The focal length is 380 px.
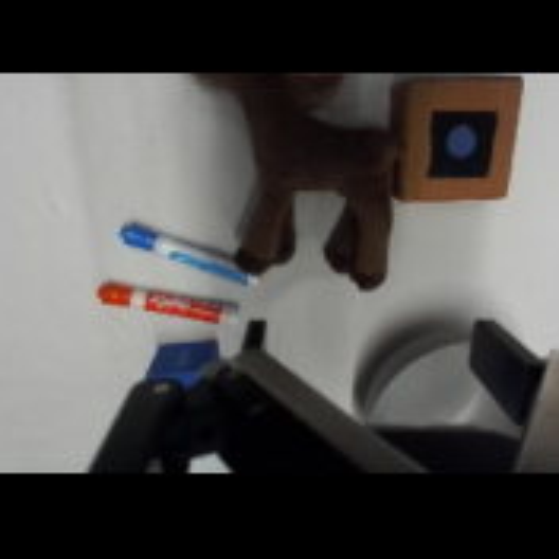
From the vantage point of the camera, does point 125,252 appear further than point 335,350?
No

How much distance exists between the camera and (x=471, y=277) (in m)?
0.36

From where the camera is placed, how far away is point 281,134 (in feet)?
0.87

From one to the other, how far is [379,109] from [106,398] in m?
0.37

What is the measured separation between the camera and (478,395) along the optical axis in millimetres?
399

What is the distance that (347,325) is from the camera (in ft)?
1.22

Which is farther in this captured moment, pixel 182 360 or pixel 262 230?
pixel 182 360

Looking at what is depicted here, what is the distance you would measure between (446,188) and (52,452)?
0.46 metres

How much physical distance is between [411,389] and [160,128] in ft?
1.11

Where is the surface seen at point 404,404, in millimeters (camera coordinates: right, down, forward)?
(131, 132, 398)

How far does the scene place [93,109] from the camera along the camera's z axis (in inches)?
11.94

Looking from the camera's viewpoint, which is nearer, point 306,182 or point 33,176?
point 306,182

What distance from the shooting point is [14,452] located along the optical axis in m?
0.40

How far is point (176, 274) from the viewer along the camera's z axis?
349 millimetres

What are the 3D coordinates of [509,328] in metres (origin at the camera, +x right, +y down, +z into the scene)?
(0.233, 0.050, 0.381)

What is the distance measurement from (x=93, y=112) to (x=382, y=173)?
0.747 feet

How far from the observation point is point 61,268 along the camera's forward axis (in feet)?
1.12

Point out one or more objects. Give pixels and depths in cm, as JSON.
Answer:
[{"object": "worktop", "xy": [33, 188], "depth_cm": 32.1}, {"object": "plush toy", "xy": [309, 179], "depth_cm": 27.7}, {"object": "block", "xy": [455, 141], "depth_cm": 28.4}]
